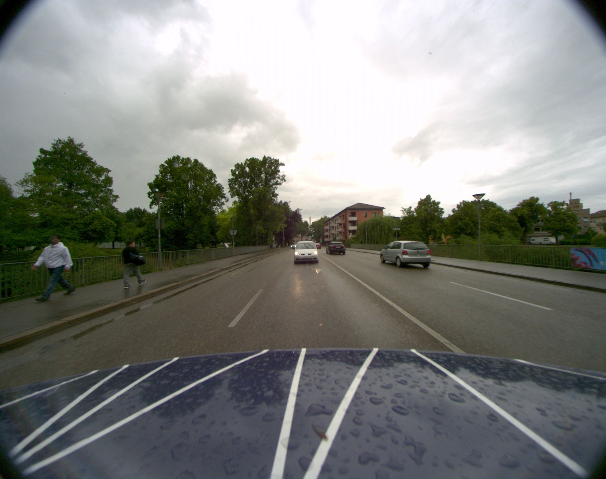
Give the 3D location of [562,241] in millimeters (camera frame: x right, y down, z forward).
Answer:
(80980, -186, 66822)

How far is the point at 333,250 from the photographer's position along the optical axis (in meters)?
22.6

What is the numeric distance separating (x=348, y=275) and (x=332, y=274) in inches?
29.7

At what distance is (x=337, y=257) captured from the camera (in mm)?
19044

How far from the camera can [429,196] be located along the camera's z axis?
2146 inches

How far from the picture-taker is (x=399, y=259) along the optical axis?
1133 centimetres

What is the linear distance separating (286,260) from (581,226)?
10286 centimetres

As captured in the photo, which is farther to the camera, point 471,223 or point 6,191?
point 471,223

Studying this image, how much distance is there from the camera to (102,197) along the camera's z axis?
56.0m

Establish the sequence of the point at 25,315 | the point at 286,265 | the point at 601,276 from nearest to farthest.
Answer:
the point at 25,315
the point at 601,276
the point at 286,265

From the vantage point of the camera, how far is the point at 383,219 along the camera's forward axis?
4819cm

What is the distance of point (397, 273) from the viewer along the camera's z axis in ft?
33.4

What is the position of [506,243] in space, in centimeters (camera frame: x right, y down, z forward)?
(3752, 22, 3937)

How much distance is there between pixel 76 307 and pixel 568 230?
91961 mm

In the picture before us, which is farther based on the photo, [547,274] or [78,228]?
[78,228]

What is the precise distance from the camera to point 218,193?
4716 centimetres

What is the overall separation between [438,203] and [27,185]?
277 feet

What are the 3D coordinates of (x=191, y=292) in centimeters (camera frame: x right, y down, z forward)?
(-391, 175, 737)

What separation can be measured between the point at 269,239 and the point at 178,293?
4310 centimetres

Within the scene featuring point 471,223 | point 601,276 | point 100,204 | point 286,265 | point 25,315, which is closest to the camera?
point 25,315

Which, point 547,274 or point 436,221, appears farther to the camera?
point 436,221

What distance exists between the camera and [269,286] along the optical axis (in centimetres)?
775

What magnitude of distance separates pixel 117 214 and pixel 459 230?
101m
